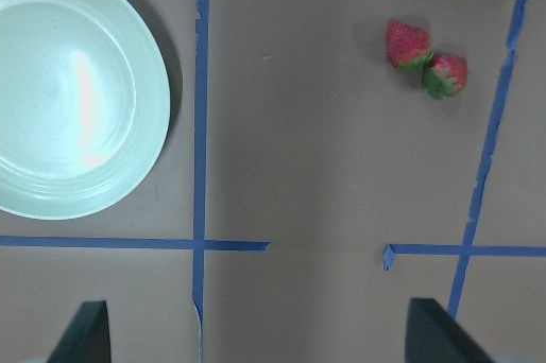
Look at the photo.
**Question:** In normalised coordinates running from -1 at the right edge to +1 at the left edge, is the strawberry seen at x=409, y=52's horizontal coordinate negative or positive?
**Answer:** Negative

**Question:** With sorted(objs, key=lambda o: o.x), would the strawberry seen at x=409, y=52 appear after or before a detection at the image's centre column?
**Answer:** After

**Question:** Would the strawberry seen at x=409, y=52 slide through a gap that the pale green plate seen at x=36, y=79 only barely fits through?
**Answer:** Yes

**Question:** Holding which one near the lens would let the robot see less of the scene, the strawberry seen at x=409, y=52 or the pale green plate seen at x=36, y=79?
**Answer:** The pale green plate

